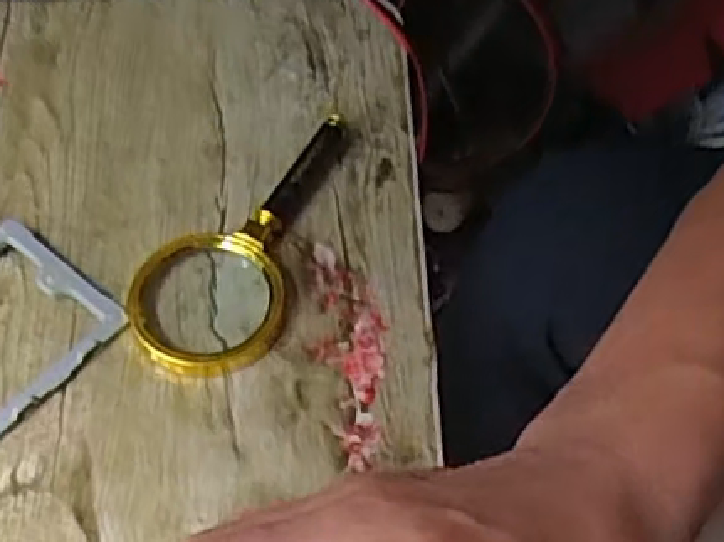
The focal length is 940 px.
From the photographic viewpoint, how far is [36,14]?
534 mm

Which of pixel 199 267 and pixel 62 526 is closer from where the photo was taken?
pixel 62 526

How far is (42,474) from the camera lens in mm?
373

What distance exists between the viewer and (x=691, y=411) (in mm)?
287

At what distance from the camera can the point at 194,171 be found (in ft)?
1.531

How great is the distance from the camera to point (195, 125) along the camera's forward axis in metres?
0.485

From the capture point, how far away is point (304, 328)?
417mm

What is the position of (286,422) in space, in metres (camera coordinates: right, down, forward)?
(-0.032, 0.063, 0.391)

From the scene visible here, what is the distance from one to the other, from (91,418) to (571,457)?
205 mm

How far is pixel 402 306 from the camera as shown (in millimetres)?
426

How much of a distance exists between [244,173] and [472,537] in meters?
0.272

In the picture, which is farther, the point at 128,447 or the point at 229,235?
the point at 229,235

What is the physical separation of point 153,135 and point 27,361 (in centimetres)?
14.0

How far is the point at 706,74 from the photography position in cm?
102.8

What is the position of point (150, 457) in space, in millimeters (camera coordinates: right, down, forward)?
(-87, 77, 380)

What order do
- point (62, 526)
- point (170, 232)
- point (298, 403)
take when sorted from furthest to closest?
1. point (170, 232)
2. point (298, 403)
3. point (62, 526)

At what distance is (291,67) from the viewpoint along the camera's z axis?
0.515 metres

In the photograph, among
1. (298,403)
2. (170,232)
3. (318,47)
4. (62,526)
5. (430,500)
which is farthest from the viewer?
(318,47)

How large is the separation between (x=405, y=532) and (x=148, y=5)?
15.49 inches

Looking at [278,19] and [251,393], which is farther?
[278,19]

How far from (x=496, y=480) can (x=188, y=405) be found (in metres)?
0.164

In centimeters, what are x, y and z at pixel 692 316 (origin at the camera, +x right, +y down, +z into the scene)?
(10.8, 1.5, 31.9)

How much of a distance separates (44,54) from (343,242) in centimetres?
20.9
